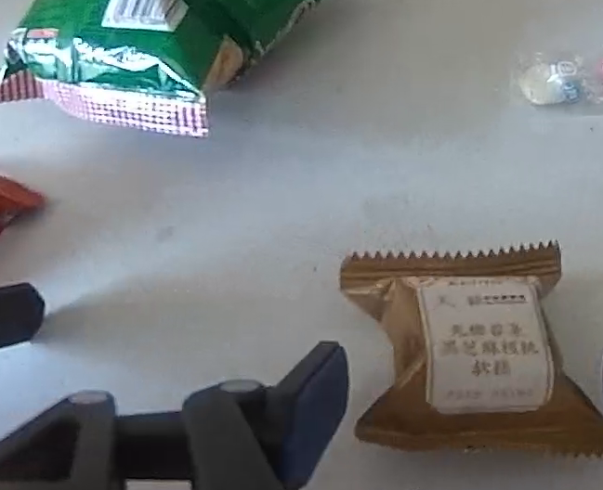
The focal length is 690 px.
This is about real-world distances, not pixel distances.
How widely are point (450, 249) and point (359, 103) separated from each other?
7.7 centimetres

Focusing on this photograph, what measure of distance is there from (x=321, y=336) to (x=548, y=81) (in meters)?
0.13

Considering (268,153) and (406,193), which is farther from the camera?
(268,153)

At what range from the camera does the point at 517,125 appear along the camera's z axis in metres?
0.24

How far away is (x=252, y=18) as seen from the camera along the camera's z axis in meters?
0.24

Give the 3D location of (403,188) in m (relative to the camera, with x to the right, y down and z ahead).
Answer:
(0.034, -0.019, 0.225)

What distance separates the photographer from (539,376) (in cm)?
13.0

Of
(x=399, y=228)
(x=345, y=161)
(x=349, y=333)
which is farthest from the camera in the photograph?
(x=345, y=161)

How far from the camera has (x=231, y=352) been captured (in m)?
0.19

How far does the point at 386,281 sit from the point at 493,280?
2.4 cm

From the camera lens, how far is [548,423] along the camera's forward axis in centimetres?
12.7

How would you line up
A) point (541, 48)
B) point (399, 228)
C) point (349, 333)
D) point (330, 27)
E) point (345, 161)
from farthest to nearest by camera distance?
point (330, 27) → point (541, 48) → point (345, 161) → point (399, 228) → point (349, 333)

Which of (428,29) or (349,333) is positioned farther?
(428,29)

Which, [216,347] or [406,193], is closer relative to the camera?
[216,347]

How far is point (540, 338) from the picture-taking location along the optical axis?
13.5 centimetres

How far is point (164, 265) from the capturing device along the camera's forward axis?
0.711 feet

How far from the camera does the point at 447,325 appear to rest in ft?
0.45

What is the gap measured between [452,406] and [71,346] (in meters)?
0.12

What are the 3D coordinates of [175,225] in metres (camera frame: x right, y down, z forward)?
(-0.042, -0.006, 0.227)

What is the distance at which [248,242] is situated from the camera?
0.715ft

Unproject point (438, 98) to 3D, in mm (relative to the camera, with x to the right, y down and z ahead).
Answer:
(51, -55, 252)

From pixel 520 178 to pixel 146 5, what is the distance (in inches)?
5.41

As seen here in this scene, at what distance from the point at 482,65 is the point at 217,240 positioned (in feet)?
0.42
